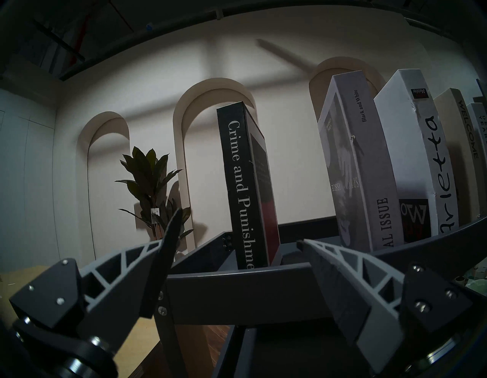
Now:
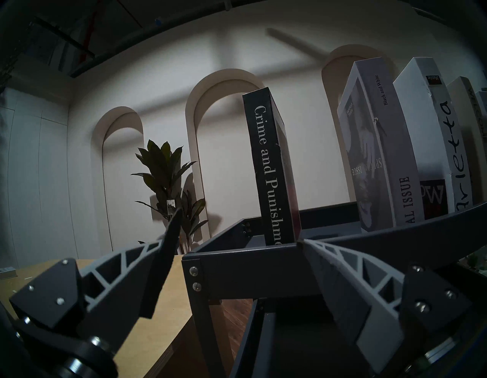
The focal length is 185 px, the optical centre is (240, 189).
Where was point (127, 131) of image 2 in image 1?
[114, 137]
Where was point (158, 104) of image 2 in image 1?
[146, 110]
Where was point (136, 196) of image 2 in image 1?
[120, 204]
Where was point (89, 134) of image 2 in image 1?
[75, 139]
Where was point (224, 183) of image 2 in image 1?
[210, 192]
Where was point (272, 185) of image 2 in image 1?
[244, 204]
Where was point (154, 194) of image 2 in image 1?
[138, 201]
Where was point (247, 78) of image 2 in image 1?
[236, 88]
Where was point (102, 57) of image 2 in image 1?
[92, 61]
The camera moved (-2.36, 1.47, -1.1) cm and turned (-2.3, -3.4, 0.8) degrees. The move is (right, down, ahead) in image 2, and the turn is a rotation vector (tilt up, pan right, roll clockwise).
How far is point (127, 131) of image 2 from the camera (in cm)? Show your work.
Same point in image 1: (114, 137)
Lens distortion: too large to triangulate
Depth ≈ 206.9 cm
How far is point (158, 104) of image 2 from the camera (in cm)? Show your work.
Same point in image 1: (146, 110)
Lens distortion: too large to triangulate
Depth ≈ 178.9 cm
